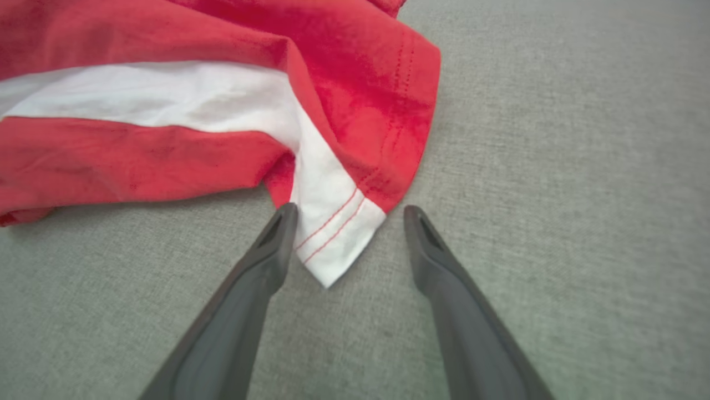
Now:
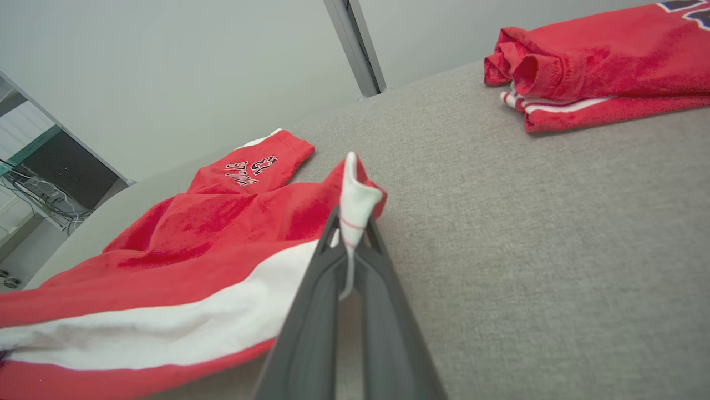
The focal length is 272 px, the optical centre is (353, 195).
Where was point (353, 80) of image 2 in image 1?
out of view
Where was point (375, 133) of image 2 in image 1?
[569, 33]
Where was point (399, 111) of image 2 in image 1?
[603, 19]
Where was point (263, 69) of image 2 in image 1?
out of view
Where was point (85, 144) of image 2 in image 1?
out of view
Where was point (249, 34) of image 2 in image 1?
out of view
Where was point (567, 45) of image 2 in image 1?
out of view
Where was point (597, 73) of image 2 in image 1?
out of view
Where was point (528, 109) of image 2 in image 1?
out of view
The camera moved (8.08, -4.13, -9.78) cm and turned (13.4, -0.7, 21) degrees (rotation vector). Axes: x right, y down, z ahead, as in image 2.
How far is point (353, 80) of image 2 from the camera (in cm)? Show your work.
Match in image 1: out of view, so can't triangulate
Depth ≈ 65.8 cm
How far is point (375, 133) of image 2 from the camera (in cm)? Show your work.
Match in image 1: (569, 33)
Lens distortion: too large to triangulate
Depth ≈ 29.4 cm
